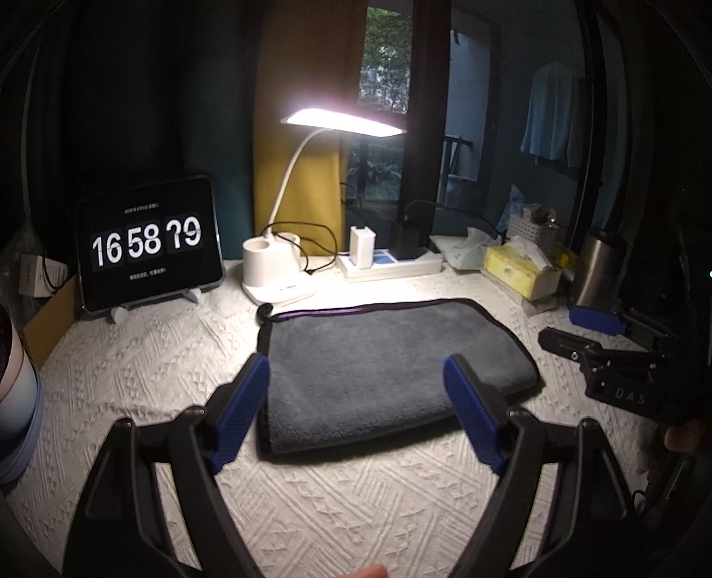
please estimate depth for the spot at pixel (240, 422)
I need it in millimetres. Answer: 80
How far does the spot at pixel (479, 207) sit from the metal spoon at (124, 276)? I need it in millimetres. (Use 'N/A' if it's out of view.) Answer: N/A
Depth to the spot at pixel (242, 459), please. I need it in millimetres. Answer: 174
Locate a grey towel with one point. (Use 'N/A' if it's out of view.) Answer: (390, 360)
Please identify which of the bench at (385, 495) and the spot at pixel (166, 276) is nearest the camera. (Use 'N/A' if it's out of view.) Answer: N/A
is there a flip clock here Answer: yes
